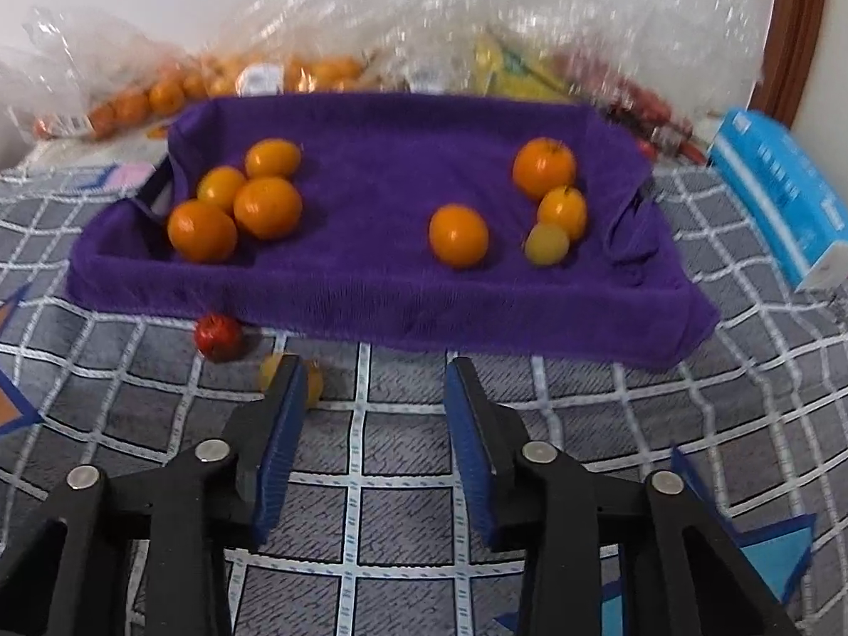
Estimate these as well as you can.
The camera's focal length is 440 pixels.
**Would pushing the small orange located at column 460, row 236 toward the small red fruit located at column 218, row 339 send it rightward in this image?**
No.

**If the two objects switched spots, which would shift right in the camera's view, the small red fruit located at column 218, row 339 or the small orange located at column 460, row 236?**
The small red fruit.

